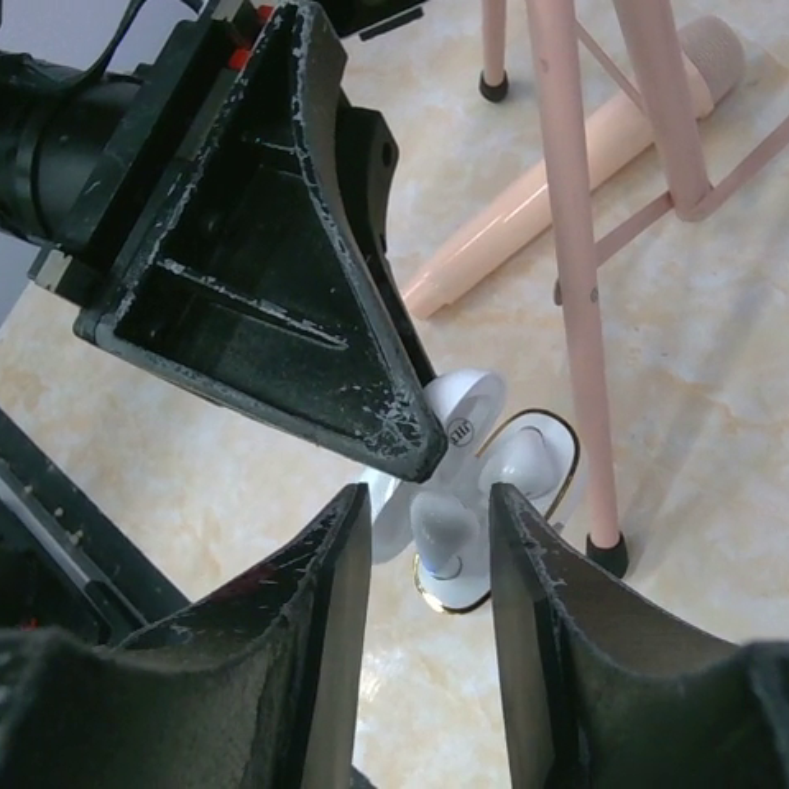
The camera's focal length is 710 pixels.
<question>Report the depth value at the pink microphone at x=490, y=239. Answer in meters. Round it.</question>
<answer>Around 0.42m</answer>
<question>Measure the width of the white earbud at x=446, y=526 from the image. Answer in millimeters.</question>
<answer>Around 14mm</answer>
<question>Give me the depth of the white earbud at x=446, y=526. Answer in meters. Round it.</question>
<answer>Around 0.16m</answer>
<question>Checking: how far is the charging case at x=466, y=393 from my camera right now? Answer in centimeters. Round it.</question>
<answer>Around 16cm</answer>
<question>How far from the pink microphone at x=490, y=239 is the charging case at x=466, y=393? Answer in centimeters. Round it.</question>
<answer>Around 28cm</answer>
